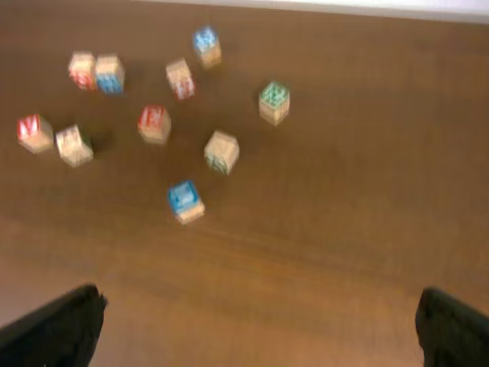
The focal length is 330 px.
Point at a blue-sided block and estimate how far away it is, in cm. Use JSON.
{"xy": [205, 39], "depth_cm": 48.1}
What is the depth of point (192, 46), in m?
0.521
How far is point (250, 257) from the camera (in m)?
0.373
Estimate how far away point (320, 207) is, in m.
0.390
